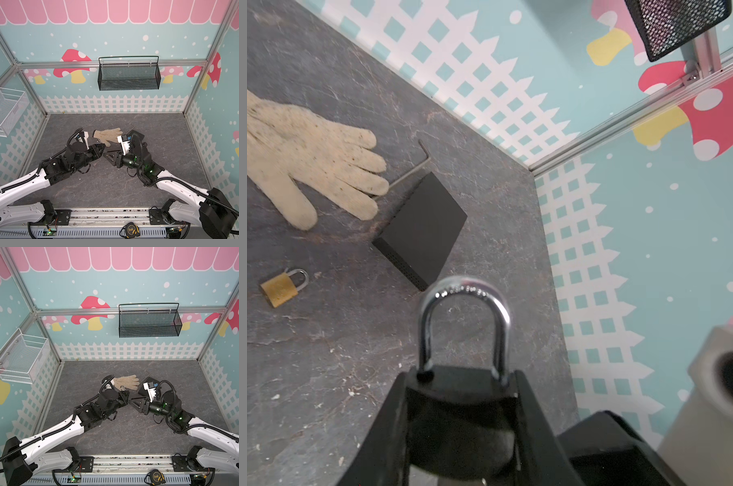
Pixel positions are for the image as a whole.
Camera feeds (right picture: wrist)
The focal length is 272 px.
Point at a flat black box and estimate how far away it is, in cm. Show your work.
Position in the image: (425, 228)
Opposite edges: (399, 211), (451, 250)
Apparent size = √((451 - 399)² + (250 - 211)²) = 65 px
True size ≈ 9.9 cm
Depth = focal length · true size / apparent size = 272 · 9.9 / 65 = 41.4 cm
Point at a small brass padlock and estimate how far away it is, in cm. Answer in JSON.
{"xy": [281, 288], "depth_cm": 26.7}
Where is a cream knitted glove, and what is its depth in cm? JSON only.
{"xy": [290, 143], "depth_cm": 31.7}
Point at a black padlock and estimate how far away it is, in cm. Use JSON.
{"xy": [461, 425], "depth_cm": 7.3}
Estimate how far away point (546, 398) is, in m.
0.532
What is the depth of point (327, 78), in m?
0.393
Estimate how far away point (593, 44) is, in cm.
53.8
